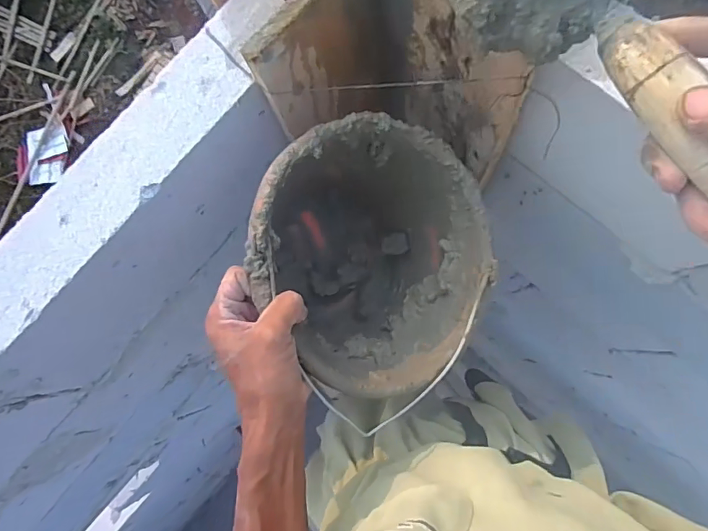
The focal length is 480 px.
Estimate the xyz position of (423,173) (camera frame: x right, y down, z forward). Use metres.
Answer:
(0.069, -0.092, 0.485)

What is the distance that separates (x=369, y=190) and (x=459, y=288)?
0.480ft

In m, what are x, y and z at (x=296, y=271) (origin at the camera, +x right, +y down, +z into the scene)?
(-0.066, 0.007, 0.558)

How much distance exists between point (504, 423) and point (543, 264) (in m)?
0.424

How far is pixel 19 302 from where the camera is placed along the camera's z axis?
41.7 centimetres

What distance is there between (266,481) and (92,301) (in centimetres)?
24.7

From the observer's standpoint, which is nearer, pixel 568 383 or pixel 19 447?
pixel 19 447

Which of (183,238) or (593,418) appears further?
(593,418)

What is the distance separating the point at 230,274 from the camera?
0.392 m

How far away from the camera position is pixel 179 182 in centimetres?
44.6

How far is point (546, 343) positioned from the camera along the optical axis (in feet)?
5.322

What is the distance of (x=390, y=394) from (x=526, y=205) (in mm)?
390

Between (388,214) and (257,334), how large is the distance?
252mm

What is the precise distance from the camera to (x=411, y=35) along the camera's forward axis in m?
0.471

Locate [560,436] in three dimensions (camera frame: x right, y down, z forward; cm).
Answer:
(25.8, 21.3, 60.4)

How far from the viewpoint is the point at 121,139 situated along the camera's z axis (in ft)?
1.403

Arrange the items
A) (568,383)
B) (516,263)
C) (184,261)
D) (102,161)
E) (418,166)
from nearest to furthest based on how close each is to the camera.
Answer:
1. (102,161)
2. (418,166)
3. (184,261)
4. (516,263)
5. (568,383)

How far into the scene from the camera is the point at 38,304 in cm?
41.7

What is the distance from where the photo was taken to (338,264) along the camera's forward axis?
57.6cm

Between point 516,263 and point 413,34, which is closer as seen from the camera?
point 413,34

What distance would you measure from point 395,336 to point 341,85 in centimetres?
27.2

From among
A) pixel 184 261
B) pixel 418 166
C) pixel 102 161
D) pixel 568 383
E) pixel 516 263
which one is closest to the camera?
pixel 102 161

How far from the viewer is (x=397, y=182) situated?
50.9 centimetres
